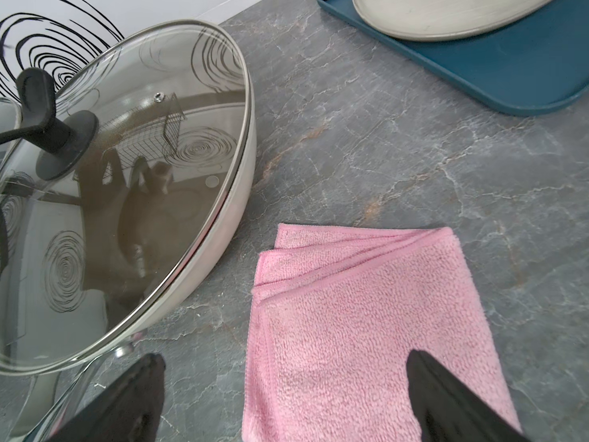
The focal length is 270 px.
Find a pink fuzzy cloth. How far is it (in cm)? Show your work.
Position in the image: (346, 326)
Edge pixels: (248, 338), (492, 338)
Span in the image = 492 − 248 = 244 px
True span ≈ 16.0 cm
Depth = focal length × true span ÷ span in the image = 270 × 16.0 ÷ 244 = 17.7 cm
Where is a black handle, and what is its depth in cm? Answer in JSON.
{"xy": [39, 102], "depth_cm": 19.4}
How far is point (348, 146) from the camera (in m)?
0.253
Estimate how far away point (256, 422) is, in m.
0.179
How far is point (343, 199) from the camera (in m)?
0.234
